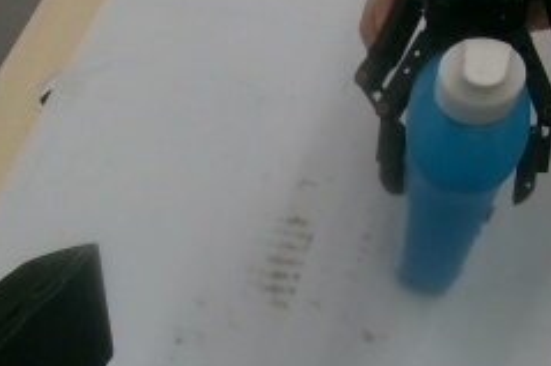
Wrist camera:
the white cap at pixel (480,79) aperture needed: 3.2 centimetres
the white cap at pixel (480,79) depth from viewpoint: 18.1 centimetres
